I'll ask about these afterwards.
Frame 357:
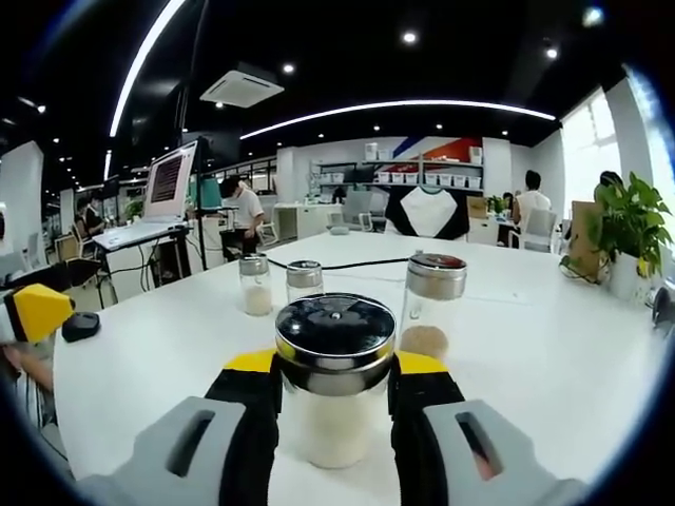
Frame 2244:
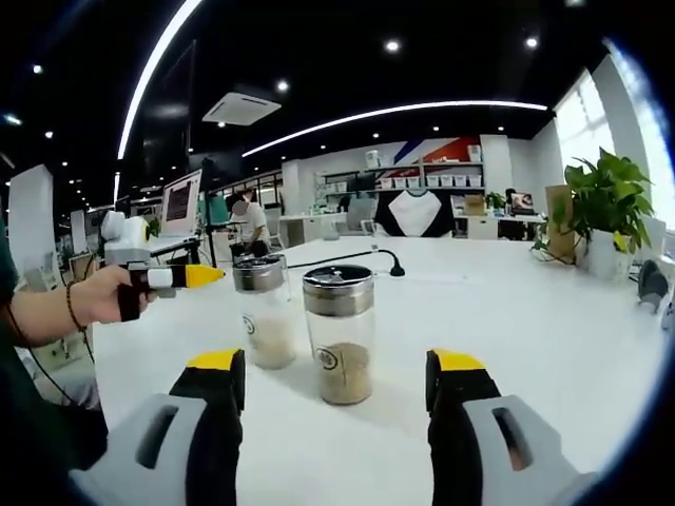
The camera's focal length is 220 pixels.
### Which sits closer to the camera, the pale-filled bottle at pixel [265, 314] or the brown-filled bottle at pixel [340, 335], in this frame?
the brown-filled bottle

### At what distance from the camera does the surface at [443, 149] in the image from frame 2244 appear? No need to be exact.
14ft

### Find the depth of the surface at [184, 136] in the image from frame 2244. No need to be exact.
2ft

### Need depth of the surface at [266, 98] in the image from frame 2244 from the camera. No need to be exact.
8ft

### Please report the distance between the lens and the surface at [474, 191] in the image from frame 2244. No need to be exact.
13ft

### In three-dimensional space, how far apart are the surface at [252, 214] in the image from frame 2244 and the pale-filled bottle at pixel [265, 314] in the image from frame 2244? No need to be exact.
8ft

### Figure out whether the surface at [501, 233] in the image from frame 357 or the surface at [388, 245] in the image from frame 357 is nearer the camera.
the surface at [388, 245] in the image from frame 357

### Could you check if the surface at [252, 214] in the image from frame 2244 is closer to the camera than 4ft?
no

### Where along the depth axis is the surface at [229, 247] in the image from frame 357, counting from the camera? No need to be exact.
7ft

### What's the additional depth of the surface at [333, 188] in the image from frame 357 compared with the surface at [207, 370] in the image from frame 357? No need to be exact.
18ft

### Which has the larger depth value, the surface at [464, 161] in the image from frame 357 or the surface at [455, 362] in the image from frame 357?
the surface at [464, 161] in the image from frame 357

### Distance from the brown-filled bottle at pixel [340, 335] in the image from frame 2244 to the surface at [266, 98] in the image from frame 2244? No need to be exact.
11ft

